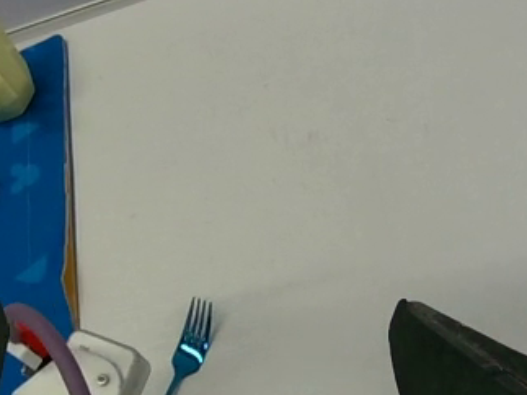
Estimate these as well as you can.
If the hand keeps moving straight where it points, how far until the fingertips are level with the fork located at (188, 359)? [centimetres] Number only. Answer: 15.9
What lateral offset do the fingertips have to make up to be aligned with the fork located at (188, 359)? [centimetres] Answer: left 0.5
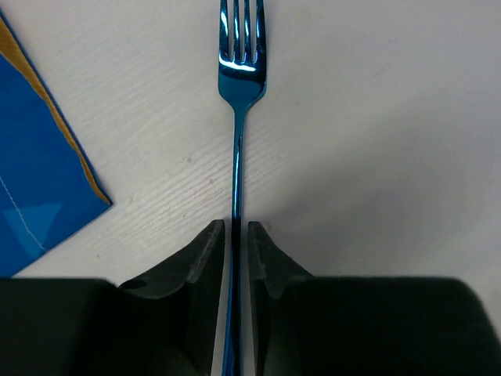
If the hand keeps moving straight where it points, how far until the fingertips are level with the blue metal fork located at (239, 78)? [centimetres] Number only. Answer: 5.0
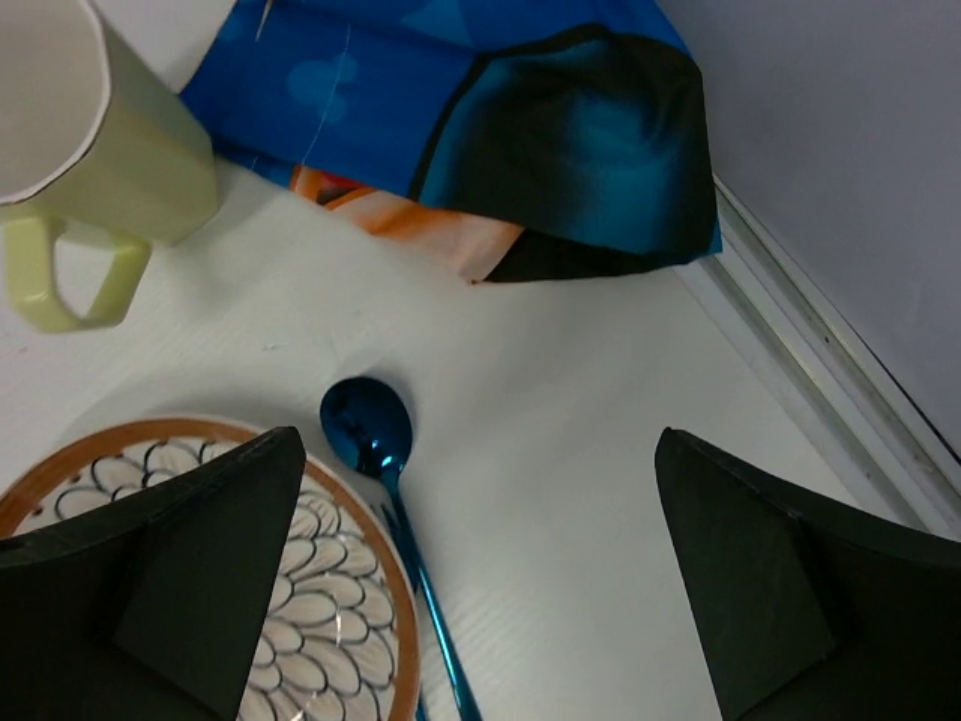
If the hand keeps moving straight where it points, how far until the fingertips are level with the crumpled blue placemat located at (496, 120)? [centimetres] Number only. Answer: 16.8
